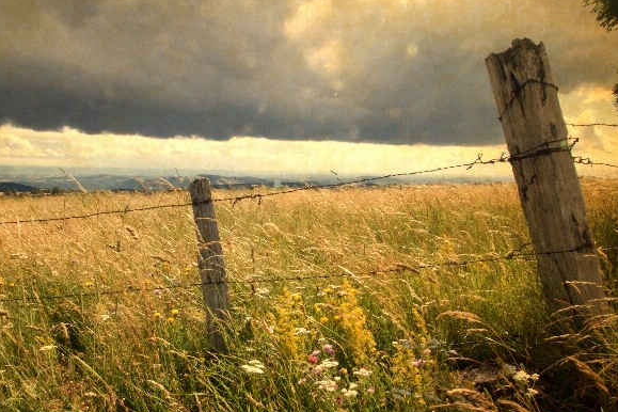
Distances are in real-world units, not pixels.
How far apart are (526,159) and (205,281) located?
2291 millimetres

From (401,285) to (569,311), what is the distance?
1334 millimetres

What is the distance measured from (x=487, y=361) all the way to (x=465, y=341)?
18cm

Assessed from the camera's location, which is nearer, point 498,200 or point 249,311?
point 249,311

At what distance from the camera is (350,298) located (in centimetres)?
292

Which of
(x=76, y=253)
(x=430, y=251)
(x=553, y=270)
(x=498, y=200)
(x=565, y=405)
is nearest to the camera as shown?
(x=565, y=405)

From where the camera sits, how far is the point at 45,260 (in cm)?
485

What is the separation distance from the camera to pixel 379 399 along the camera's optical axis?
2455 millimetres

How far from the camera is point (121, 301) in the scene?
11.9 feet

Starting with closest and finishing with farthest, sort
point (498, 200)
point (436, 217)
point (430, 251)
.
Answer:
point (430, 251) < point (436, 217) < point (498, 200)

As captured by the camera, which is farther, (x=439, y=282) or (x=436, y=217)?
(x=436, y=217)

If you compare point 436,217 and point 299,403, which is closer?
point 299,403

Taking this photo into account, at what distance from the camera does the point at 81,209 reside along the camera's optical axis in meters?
8.74

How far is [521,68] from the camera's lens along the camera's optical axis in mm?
3218

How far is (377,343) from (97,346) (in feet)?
7.06

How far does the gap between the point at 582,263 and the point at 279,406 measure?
210 cm

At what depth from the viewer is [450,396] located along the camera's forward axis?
239 centimetres

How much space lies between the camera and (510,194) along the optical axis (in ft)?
35.4

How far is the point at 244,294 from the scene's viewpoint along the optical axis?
3.89 metres

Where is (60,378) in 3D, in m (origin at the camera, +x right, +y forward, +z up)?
(-1.69, 2.86, -1.18)

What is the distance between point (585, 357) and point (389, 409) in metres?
1.34

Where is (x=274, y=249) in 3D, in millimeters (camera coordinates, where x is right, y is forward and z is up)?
(-420, 5387, -515)

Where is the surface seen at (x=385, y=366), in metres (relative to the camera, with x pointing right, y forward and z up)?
(0.46, 2.89, -0.99)
